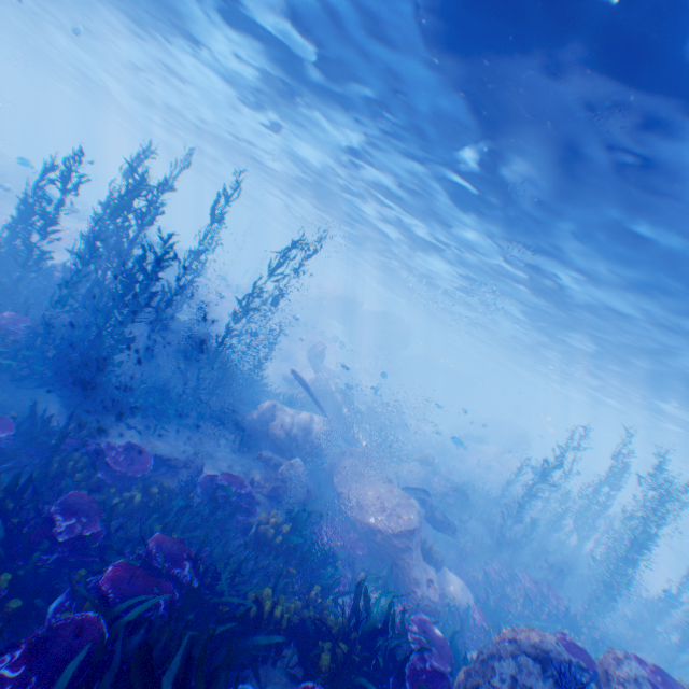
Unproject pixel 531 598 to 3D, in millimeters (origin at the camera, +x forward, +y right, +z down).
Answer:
(12859, 6972, 9464)

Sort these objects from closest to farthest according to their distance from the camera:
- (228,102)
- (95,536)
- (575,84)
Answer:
(95,536) → (575,84) → (228,102)

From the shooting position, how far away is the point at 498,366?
59.4 meters

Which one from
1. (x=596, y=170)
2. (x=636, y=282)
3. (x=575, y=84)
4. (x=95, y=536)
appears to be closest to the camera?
(x=95, y=536)

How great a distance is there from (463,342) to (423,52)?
52.0 m

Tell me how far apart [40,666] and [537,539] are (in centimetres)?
2062

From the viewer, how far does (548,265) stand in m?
15.3

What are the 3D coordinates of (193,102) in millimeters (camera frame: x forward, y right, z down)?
(22219, -9755, -15588)

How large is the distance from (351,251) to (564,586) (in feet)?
107

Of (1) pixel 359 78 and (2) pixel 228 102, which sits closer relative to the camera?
(1) pixel 359 78

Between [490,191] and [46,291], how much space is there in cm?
1651

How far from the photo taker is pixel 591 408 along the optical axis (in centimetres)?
4488

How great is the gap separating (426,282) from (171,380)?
2459 cm

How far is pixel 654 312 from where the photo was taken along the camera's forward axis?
13938mm

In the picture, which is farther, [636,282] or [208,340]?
[208,340]

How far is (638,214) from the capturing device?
9570 mm

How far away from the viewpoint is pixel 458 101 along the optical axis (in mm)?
9492

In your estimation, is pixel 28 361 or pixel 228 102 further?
pixel 228 102

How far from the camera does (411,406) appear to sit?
39688 millimetres

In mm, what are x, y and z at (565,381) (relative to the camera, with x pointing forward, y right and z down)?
(37938, 24363, 4090)

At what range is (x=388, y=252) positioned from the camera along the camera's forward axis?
29531mm

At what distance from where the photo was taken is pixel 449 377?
59.1 metres

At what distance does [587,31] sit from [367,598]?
36.3 feet
